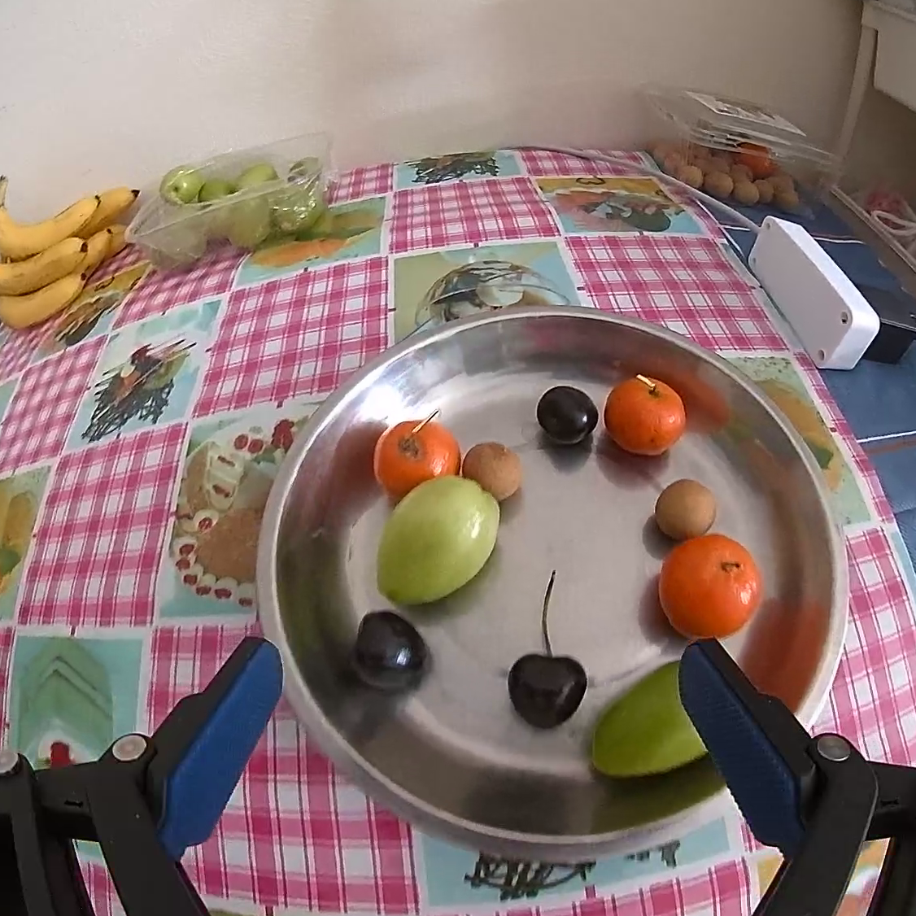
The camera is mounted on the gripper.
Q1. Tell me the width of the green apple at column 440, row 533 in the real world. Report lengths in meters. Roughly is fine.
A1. 0.04 meters

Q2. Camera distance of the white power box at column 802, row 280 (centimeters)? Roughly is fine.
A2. 24 centimeters

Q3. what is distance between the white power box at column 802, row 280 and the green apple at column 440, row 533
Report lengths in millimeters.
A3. 274 millimeters

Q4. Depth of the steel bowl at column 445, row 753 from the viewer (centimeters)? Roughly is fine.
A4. 16 centimeters

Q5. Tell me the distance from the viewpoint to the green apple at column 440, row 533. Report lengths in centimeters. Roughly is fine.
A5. 17 centimeters

